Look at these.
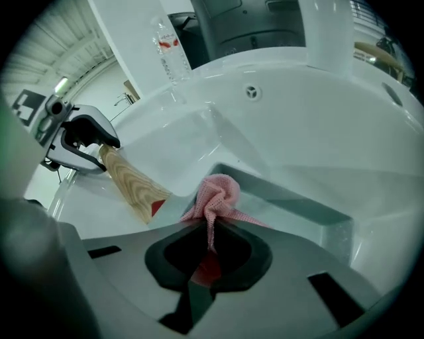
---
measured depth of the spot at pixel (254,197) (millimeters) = 124
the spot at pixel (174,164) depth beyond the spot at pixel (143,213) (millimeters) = 110
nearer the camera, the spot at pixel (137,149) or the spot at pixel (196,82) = spot at pixel (137,149)
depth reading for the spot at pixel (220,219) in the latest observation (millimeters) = 96
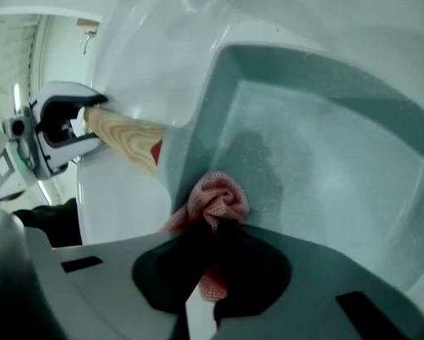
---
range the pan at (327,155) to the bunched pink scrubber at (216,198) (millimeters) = 90
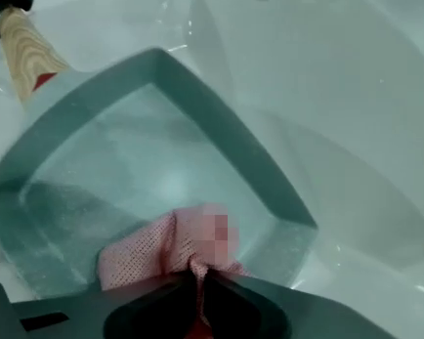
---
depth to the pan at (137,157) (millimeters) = 105
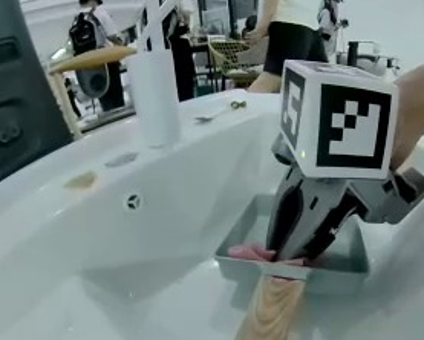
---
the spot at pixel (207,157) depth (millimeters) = 337
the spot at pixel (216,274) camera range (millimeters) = 276
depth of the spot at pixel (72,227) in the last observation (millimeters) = 210
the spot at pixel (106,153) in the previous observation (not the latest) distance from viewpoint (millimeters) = 96
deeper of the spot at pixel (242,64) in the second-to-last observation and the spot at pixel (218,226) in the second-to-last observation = spot at pixel (242,64) in the second-to-last observation
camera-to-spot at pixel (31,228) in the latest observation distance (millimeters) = 187
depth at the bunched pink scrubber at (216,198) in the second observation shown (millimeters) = 104
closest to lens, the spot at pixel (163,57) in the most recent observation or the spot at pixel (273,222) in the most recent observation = spot at pixel (273,222) in the most recent observation
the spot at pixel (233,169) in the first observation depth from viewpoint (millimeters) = 115
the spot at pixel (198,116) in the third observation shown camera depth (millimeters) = 123
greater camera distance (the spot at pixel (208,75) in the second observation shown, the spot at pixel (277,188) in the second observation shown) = spot at pixel (277,188) in the second observation shown
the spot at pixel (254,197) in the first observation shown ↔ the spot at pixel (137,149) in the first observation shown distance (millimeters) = 201
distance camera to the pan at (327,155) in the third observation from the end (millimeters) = 67
